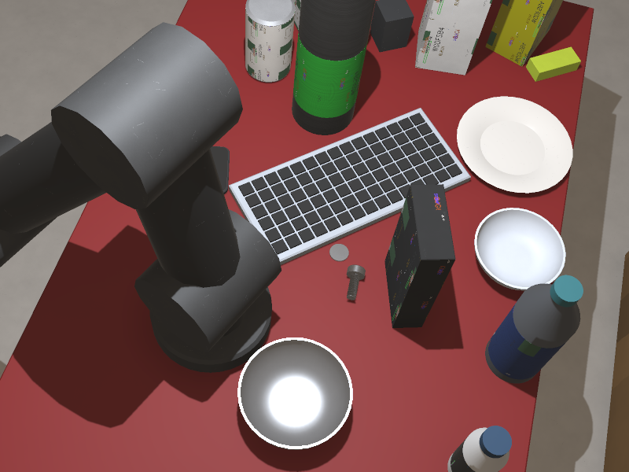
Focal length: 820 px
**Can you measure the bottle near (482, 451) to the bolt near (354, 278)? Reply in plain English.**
It's about 0.277 m.

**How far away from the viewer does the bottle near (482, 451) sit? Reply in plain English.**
I'd say 0.829 m.

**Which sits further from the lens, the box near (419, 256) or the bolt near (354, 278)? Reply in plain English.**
I think the bolt.

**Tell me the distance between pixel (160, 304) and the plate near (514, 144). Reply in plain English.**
~0.565 m

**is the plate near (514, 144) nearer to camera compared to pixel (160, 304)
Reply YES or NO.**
NO.

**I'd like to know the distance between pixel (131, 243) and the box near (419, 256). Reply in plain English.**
About 0.387 m apart.

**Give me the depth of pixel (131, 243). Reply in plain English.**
Estimated at 1.034 m.

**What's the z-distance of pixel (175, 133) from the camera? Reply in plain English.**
Estimated at 0.660 m.

